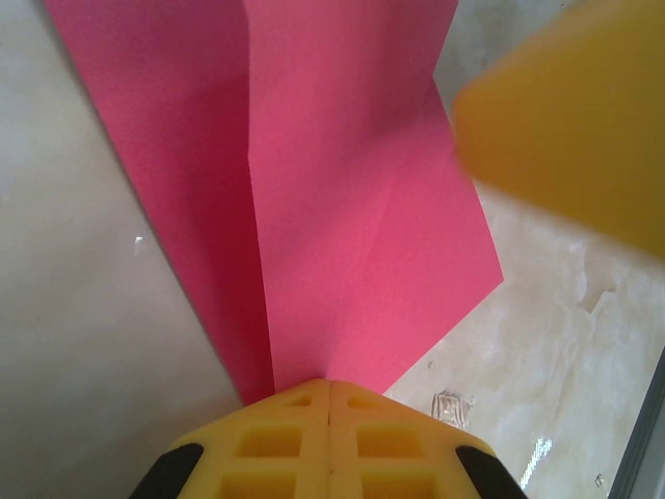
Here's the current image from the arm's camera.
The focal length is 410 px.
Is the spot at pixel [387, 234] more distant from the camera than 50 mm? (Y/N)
Y.
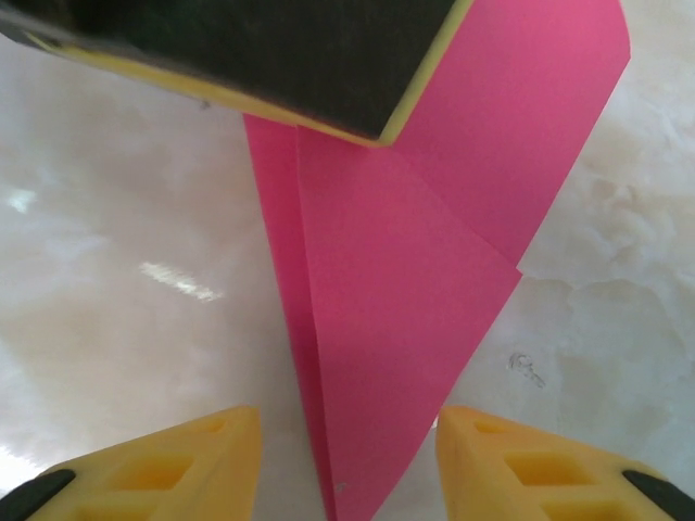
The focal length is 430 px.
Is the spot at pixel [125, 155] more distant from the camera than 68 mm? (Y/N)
Y.
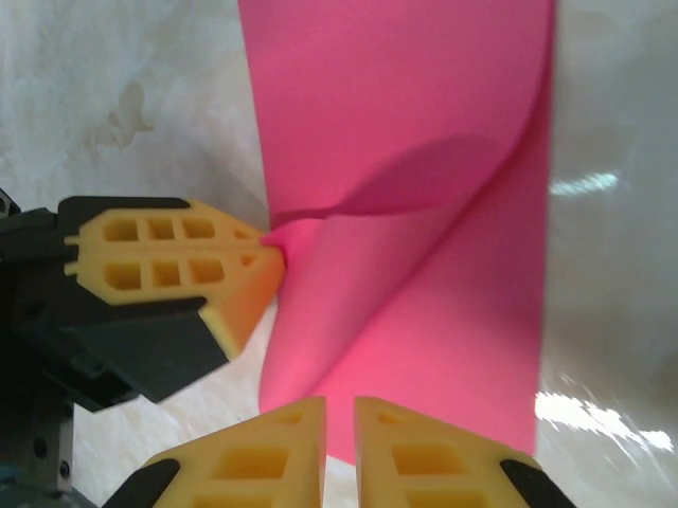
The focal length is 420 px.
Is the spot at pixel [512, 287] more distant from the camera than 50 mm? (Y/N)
Y.
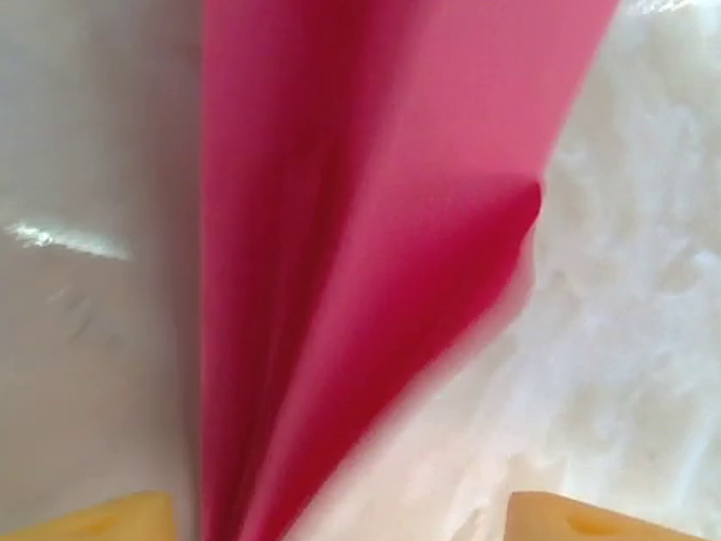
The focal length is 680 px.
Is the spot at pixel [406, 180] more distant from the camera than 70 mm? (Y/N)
Y.
